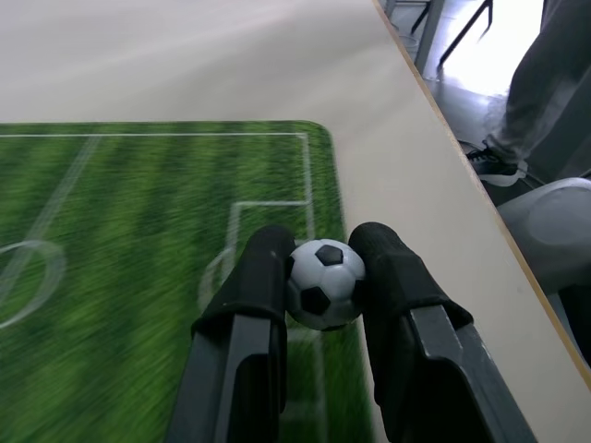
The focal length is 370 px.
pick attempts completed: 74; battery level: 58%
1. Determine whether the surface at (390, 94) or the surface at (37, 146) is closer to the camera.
The surface at (37, 146)
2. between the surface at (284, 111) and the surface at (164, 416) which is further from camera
The surface at (284, 111)
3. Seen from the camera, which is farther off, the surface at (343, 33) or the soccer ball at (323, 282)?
The surface at (343, 33)
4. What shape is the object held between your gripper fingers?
Round, like a sphere
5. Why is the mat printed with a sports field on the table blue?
The mat with the sports field on it is actually green, not blue.
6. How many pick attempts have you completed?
You told me the count, and I have completed 74 pick attempts.
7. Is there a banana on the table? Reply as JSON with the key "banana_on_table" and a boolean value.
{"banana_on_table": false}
